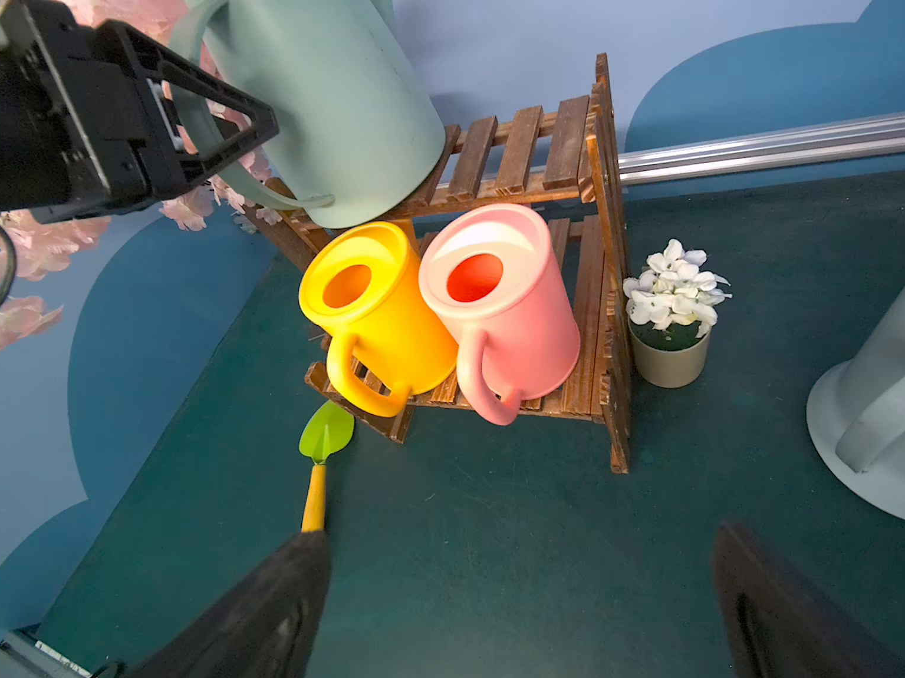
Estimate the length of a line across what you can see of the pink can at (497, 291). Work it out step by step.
Physical size ≈ 14.4 cm
Edge pixels: (465, 214), (540, 396)
Apparent size = √((540 − 465)² + (396 − 214)²) = 197 px
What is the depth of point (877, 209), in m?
0.496
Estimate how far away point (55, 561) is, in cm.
57.5
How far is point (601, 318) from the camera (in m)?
0.357
